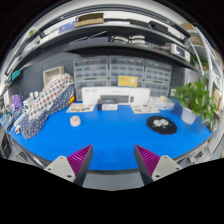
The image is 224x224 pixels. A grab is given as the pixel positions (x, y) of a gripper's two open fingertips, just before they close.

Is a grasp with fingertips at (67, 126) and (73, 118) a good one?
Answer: No

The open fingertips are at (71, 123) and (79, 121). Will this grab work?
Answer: No

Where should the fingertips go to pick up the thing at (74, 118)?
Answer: [[69, 124], [81, 120]]

